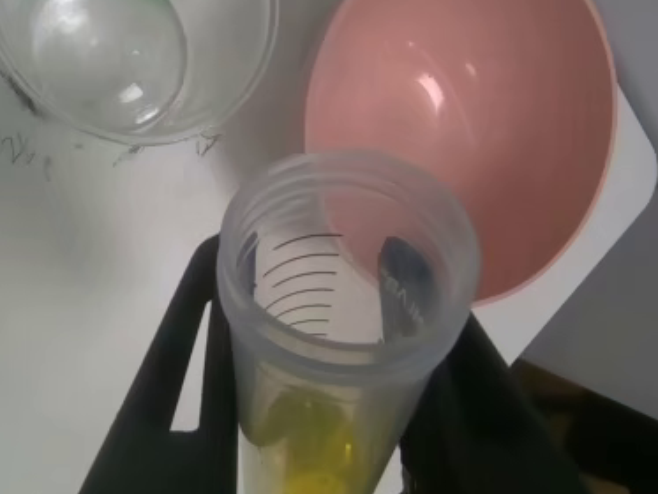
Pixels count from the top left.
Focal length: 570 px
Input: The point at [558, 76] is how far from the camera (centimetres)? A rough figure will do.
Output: 28
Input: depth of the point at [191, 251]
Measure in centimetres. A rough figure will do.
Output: 27
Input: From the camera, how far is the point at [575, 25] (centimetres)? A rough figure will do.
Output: 26
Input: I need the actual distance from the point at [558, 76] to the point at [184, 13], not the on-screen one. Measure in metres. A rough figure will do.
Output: 0.17
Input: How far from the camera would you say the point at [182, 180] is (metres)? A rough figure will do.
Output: 0.26
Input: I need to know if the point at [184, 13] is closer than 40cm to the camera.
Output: Yes
